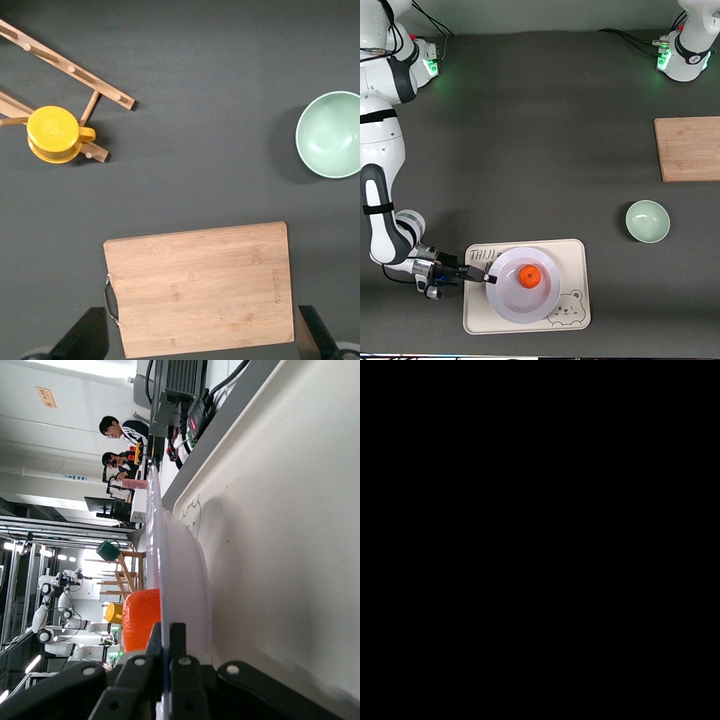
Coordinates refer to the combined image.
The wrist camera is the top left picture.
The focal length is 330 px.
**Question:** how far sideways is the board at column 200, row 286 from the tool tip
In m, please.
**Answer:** left: 0.033 m

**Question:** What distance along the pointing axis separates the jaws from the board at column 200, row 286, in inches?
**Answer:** roughly 16.8 in

